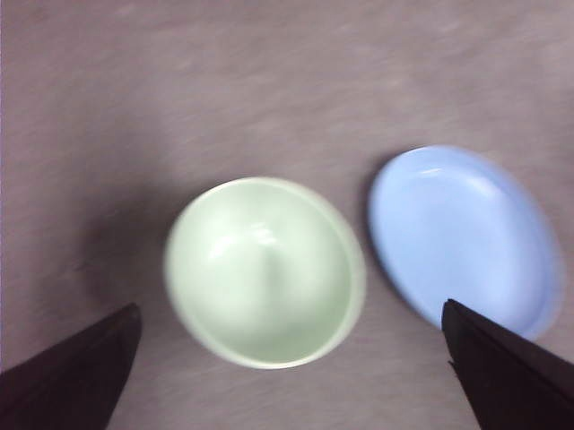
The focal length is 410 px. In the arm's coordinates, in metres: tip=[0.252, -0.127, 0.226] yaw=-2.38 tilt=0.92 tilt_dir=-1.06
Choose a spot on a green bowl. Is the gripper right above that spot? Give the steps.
Green bowl: at (265, 270)
Spot straight below the gripper: (211, 392)
Error right in the image ≈ 0.035 m
Error up in the image ≈ 0.093 m
Image right, in the arm's axes = (cos(yaw), sin(yaw)) = (cos(-2.38), sin(-2.38)) = (-0.724, -0.690)
Image up, in the arm's axes = (-sin(yaw), cos(yaw)) = (0.690, -0.724)
Move = error right · image right + error up · image up = 0.035 · (-0.724, -0.690) + 0.093 · (0.690, -0.724) = (0.039, -0.091) m
New position = tip + move = (0.252, -0.127) + (0.039, -0.091) = (0.291, -0.218) m
Length of the move = √(0.039² + (-0.091)²) = 0.099 m
Lined up (within 0.02 m)? 0.099 ≥ 0.02, so no
